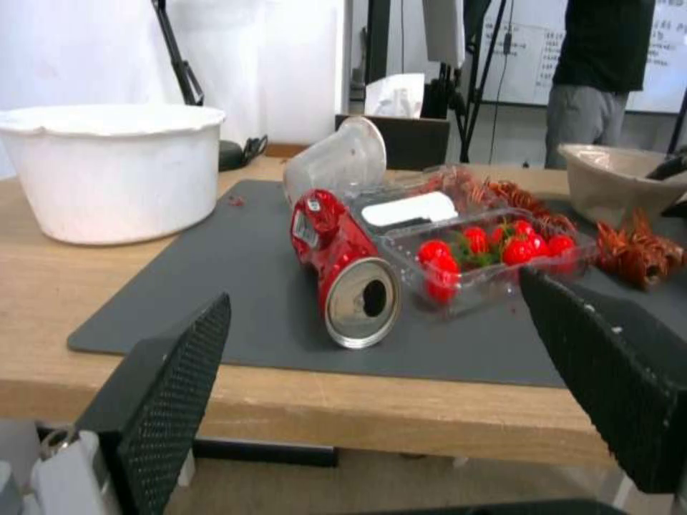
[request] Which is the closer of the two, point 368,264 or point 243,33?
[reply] Point 368,264
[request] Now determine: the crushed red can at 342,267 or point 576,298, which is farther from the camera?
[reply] The crushed red can at 342,267
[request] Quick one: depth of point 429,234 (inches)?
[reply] 14.0 inches
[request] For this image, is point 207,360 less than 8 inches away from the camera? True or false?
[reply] True
